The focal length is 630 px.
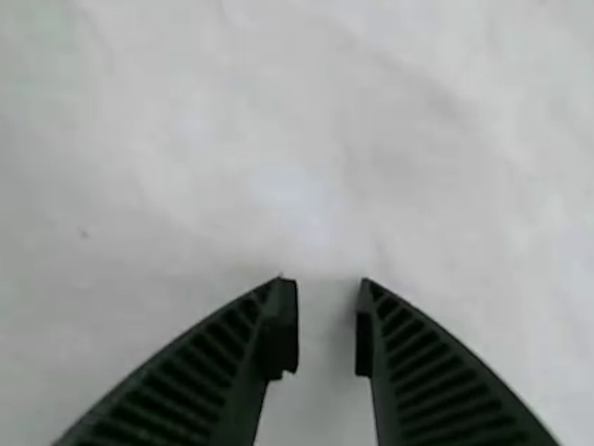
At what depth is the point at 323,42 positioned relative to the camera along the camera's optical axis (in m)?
0.12

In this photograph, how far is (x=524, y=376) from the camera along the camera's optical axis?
123mm

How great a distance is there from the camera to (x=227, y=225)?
129mm

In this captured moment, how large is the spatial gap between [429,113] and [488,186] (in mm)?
18

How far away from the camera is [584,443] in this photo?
12.3 cm

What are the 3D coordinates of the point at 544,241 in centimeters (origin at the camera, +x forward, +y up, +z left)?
(11.9, -0.3, -4.7)

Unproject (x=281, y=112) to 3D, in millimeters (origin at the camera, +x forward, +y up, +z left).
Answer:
(123, 22, 3)

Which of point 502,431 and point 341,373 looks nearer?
point 502,431

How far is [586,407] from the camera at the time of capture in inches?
4.80

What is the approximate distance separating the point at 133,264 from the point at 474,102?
2.99 inches

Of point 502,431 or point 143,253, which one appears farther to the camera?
point 143,253

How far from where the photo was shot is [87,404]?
0.460 feet

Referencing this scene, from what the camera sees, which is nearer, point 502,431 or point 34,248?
point 502,431

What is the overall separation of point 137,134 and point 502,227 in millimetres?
74

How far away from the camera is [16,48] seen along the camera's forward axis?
0.13 metres

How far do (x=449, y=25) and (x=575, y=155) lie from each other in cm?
3.4

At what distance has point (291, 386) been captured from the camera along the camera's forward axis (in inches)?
5.20

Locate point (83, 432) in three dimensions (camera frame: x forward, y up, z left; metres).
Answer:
(0.086, -0.028, 0.028)

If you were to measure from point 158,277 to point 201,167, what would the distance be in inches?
0.99

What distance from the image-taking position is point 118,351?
0.14 m

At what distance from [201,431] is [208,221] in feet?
0.16
